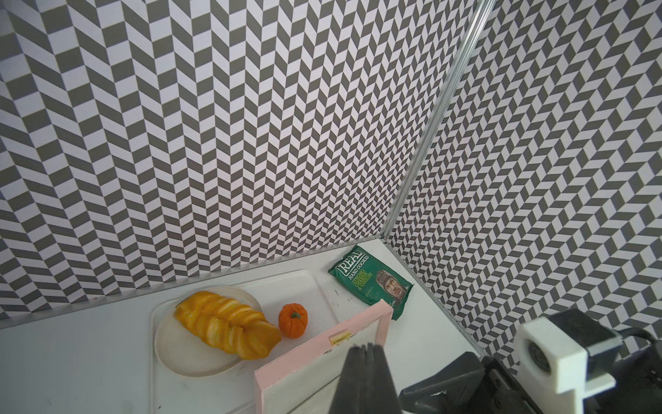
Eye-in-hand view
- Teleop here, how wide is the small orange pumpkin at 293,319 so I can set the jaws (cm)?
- That'd be about 7 cm.
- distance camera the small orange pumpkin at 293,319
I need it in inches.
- 21 in.
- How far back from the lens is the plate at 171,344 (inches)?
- About 19 in from the camera.
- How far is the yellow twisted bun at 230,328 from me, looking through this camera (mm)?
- I'd say 467 mm.
